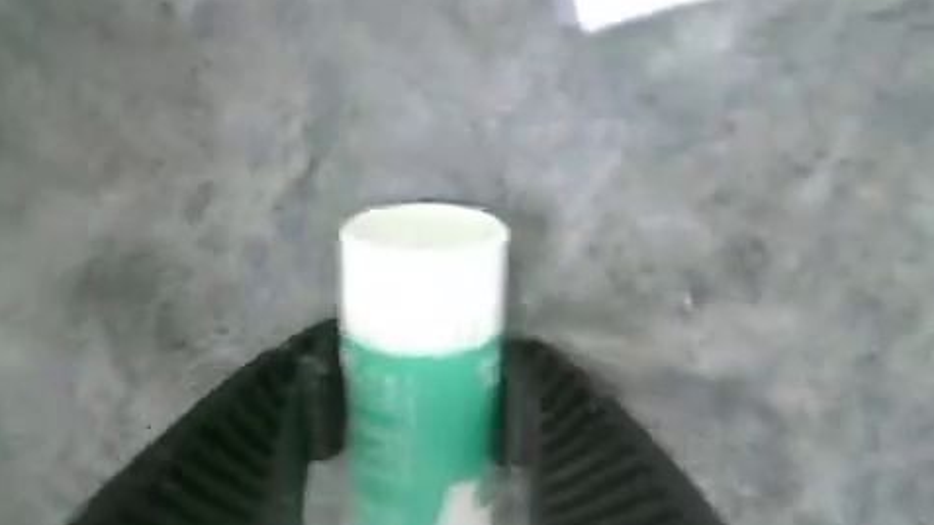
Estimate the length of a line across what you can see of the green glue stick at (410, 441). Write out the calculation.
Actual size ≈ 1.9 cm
Opposite edges: (346, 439), (491, 445)
Size in the image = sqrt((491 - 346)^2 + (445 - 439)^2) = 145 px
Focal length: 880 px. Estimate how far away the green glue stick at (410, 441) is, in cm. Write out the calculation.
Distance from the camera = focal length * actual size / size in the image = 880 * 1.9 / 145 = 11.5 cm
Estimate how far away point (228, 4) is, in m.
0.108
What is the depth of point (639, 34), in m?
0.111
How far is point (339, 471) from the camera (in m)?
0.125
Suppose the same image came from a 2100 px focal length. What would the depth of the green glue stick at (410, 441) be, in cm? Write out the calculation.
Distance from the camera = focal length * actual size / size in the image = 2100 * 1.9 / 145 = 27.5 cm
